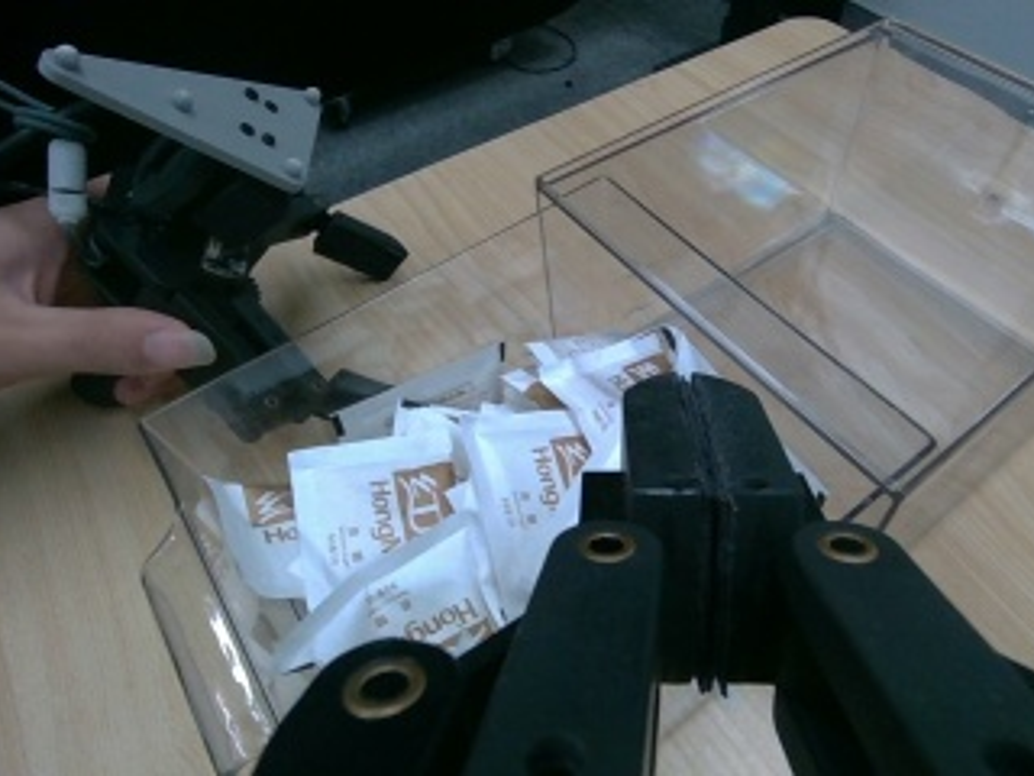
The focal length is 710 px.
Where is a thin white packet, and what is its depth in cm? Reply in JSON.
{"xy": [369, 486], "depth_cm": 21.8}
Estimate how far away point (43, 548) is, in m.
0.279
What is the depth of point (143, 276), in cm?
24.2
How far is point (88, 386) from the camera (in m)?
0.304
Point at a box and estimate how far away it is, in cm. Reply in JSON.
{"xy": [886, 224], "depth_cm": 37.3}
